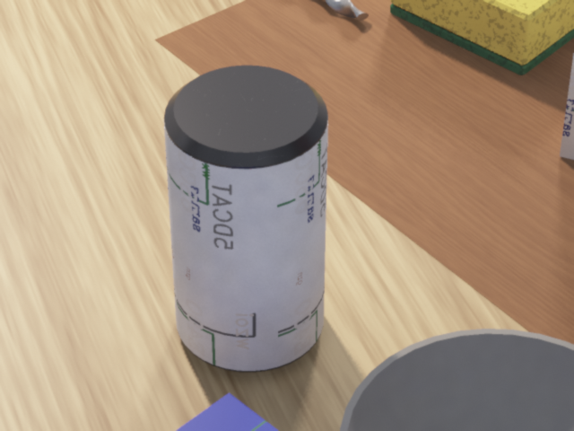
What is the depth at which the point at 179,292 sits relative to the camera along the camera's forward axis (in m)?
0.705

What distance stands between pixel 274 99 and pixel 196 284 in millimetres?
86

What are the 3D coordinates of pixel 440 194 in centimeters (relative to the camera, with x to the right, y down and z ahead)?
(7.5, -1.0, 80.7)

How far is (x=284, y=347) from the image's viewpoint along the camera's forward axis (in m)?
0.707

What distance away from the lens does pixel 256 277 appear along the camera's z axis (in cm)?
67.5

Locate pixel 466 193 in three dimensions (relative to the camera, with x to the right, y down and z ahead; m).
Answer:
(0.088, -0.011, 0.808)

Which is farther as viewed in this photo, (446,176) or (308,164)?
(446,176)

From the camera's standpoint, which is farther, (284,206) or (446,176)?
(446,176)

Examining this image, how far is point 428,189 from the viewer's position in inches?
31.91

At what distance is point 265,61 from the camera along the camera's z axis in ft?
2.927

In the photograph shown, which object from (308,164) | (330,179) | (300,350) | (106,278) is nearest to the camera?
(308,164)

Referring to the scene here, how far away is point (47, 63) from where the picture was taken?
89.1 cm

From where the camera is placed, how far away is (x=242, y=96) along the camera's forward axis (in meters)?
0.664

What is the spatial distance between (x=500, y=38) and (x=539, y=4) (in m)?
0.028

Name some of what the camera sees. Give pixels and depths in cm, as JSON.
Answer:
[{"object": "can", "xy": [247, 215], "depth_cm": 65.3}]

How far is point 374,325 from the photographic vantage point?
0.739 m

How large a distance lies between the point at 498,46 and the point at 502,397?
0.257 m

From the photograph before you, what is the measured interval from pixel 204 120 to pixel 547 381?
17.9cm
